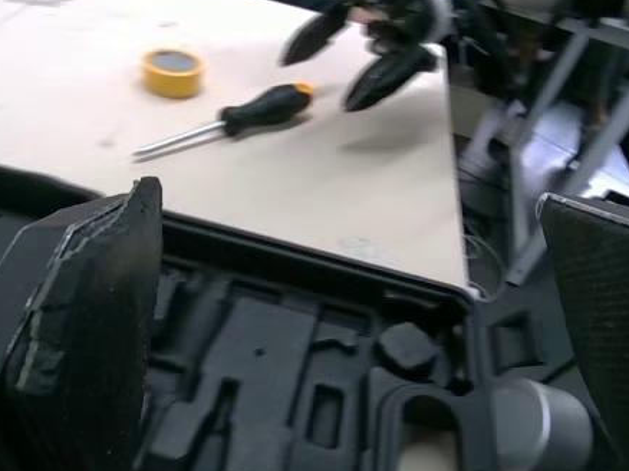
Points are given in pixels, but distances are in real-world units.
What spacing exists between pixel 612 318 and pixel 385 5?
1.333ft

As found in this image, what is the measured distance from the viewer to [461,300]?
0.995 ft

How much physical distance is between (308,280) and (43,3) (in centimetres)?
46.1

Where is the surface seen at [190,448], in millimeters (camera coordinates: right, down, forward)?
(-50, 85, 222)

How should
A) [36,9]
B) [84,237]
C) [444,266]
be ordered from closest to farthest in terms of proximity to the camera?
[84,237] < [444,266] < [36,9]

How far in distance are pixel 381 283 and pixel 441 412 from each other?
0.245 feet

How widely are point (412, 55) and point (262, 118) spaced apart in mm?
124

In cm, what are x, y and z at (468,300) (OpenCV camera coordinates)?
(8.3, 3.5, 30.4)

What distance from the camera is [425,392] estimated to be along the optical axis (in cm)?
25.8

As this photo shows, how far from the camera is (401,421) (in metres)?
0.254

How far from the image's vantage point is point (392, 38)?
0.441 meters

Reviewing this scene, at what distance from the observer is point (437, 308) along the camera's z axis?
30.4 centimetres

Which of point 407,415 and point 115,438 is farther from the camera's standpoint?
point 407,415

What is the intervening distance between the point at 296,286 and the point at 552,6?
11.66 inches

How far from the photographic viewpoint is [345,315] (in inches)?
11.87

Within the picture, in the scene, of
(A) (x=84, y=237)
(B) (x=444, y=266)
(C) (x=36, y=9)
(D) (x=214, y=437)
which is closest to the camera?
(A) (x=84, y=237)

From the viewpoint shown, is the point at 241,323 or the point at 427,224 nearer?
the point at 241,323

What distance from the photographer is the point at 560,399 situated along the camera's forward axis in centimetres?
27.6

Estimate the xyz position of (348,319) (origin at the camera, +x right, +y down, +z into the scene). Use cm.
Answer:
(1.8, 4.5, 30.0)

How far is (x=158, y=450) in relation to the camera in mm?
217

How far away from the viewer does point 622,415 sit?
0.242 ft
